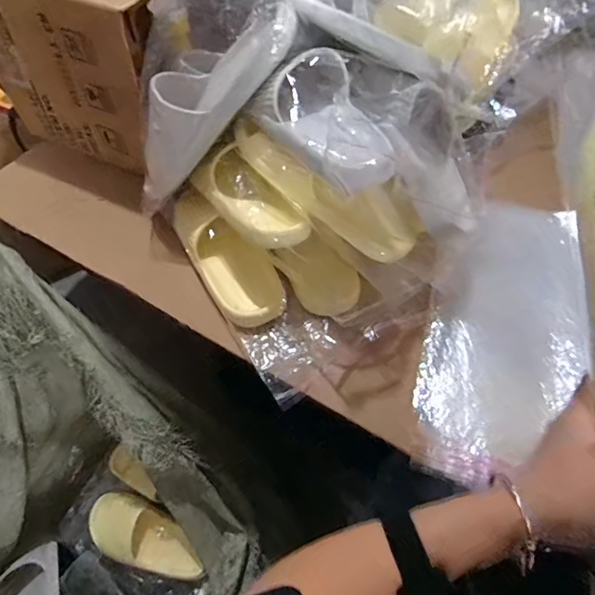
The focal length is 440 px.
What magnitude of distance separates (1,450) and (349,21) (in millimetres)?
795

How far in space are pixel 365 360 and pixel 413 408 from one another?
0.258ft

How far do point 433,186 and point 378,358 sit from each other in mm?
212

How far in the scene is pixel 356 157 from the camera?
426 millimetres

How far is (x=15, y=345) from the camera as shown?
0.669 m

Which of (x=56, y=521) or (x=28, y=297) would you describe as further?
(x=56, y=521)

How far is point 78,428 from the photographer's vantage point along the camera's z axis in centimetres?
93.0

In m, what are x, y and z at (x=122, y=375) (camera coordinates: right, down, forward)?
(-0.271, 0.120, 0.688)

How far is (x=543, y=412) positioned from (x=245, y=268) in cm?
38.4

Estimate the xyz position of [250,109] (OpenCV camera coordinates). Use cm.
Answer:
(-5.4, -21.4, 50.5)

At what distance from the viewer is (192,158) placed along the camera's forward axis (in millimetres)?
551

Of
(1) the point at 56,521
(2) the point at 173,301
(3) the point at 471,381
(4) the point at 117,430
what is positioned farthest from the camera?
(1) the point at 56,521

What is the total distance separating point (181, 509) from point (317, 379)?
0.434 meters

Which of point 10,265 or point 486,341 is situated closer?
point 486,341

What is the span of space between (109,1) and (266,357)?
0.439 meters

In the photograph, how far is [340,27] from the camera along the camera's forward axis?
49.3 centimetres

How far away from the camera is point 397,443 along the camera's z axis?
0.470m

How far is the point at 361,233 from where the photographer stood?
0.515 meters

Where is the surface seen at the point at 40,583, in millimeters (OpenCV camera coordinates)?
(-437, 487, 758)

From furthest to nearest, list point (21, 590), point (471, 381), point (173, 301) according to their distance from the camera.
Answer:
point (21, 590)
point (173, 301)
point (471, 381)

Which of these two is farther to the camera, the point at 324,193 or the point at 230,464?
the point at 230,464

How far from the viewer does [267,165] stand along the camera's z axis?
20.32 inches

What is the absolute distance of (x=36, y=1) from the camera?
541 mm
